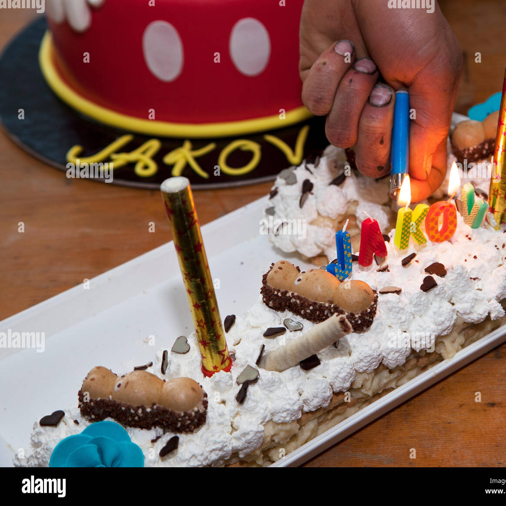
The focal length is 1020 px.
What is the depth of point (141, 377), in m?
0.576
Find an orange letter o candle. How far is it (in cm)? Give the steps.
Location: (446, 221)
Endpoints: (435, 242), (446, 202)
Apparent size = sqrt((446 - 435)^2 + (242 - 202)^2) = 41 px
Physical size: about 2.7 cm
Distance = focal length * physical size / apparent size = 1020 * 2.7 / 41 = 67.2 cm
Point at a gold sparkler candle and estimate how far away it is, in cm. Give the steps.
Location: (195, 274)
Endpoints: (173, 178), (217, 371)
Apparent size = sqrt((217 - 173)^2 + (371 - 178)^2) = 198 px
Physical size: about 10.7 cm
Distance = focal length * physical size / apparent size = 1020 * 10.7 / 198 = 55.1 cm
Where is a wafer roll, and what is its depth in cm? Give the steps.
Location: (307, 343)
Endpoints: (262, 367), (348, 321)
Apparent size = sqrt((348 - 262)^2 + (367 - 321)^2) = 98 px
Physical size: about 5.5 cm
Distance = focal length * physical size / apparent size = 1020 * 5.5 / 98 = 57.2 cm
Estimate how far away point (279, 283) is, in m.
0.626
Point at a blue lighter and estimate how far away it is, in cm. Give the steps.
Location: (399, 142)
Endpoints: (395, 199), (403, 89)
Apparent size = sqrt((403 - 395)^2 + (199 - 89)^2) = 110 px
Physical size: about 7.2 cm
Distance = focal length * physical size / apparent size = 1020 * 7.2 / 110 = 66.8 cm
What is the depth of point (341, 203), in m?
0.719
